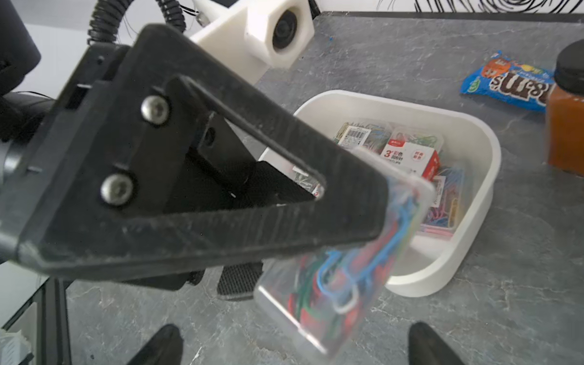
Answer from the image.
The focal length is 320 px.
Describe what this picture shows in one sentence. A black robotic gripper holds a clear case of colourful paper clips near a white bin of small packages on a grey surface, with an M&M's packet and a dark-lidded jar nearby.
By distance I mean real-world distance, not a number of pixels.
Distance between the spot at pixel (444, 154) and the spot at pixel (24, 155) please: 0.314 m.
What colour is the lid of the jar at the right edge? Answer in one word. Black
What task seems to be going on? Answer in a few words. Moving a clip case to or from a bin
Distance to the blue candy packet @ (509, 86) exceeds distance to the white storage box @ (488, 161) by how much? 0.060 m.
